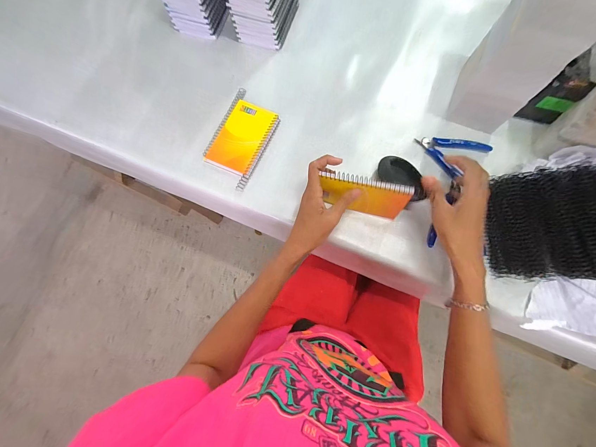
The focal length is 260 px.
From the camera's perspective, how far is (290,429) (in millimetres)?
198

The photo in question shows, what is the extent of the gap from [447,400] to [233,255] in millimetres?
965

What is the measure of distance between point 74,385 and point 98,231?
63.3cm

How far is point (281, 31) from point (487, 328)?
0.579 metres

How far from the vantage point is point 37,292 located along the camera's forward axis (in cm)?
110.4

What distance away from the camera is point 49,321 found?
1059 millimetres

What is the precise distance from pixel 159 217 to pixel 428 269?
117.9cm

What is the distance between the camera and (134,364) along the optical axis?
1.041 m

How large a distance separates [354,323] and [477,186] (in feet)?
1.203

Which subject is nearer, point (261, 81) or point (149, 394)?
point (149, 394)

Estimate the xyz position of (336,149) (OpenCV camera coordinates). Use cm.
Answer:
(6.8, -13.1, 45.2)

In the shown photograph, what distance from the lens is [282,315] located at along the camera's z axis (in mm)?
542

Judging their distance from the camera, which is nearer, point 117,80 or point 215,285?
point 117,80

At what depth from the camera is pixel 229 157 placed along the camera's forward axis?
44.5 cm

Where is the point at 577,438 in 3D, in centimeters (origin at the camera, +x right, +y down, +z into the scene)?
(100.6, 77.4, 92.2)

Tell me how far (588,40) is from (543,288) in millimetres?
318

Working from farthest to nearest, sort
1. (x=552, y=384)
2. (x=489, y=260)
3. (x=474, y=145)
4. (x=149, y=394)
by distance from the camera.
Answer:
1. (x=552, y=384)
2. (x=474, y=145)
3. (x=489, y=260)
4. (x=149, y=394)

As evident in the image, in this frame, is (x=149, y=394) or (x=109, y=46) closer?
(x=149, y=394)

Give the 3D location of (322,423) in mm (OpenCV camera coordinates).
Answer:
(20, 165, 212)

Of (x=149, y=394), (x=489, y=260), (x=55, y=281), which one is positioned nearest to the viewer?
(x=149, y=394)

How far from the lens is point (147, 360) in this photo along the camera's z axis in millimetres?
1047

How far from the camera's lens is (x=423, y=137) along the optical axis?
0.448 metres

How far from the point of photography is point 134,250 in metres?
1.171
